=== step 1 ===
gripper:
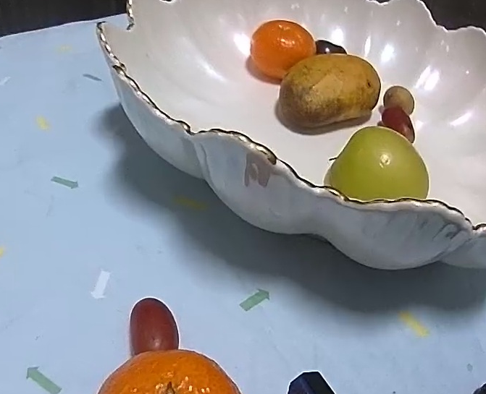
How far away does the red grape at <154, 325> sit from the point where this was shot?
Approx. 5.9 inches
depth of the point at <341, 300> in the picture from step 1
Approx. 7.3 inches
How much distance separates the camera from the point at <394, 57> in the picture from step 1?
Approx. 13.0 inches
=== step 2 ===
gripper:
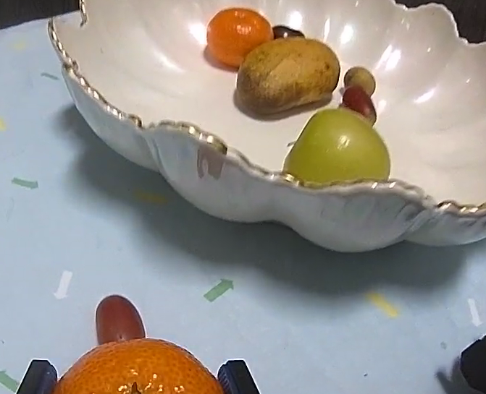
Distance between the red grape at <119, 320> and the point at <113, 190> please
Approx. 3.2 inches
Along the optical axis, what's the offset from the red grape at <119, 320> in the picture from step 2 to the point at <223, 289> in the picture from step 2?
Approx. 1.2 inches
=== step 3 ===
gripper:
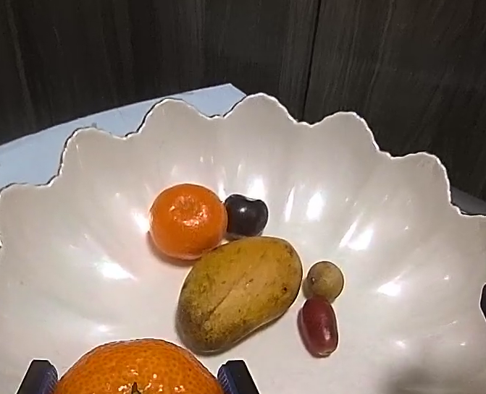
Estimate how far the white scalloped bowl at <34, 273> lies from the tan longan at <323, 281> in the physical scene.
Approx. 6.1 inches
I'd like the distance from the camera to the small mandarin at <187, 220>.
Approx. 9.6 inches
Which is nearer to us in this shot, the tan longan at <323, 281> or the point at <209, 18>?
The tan longan at <323, 281>
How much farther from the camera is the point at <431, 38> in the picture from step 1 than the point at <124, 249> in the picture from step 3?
2.4 inches
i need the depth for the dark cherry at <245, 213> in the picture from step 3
Approx. 10.6 inches
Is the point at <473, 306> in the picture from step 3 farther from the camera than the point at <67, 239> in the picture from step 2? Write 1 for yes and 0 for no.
1
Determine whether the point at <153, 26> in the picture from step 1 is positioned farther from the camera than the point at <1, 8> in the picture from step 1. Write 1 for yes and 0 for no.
0
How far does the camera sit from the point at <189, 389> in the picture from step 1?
Approx. 4.4 inches
